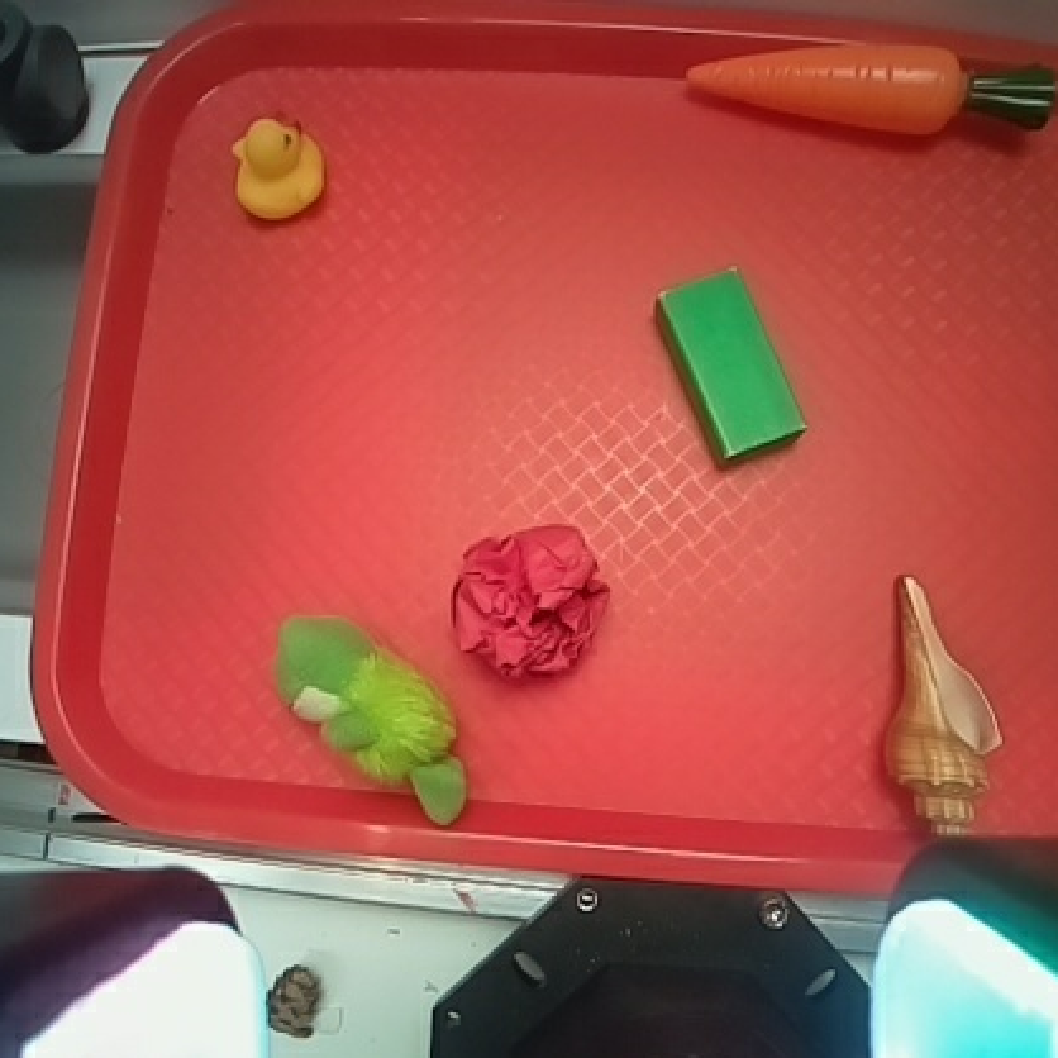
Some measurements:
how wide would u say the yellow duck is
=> 30 mm
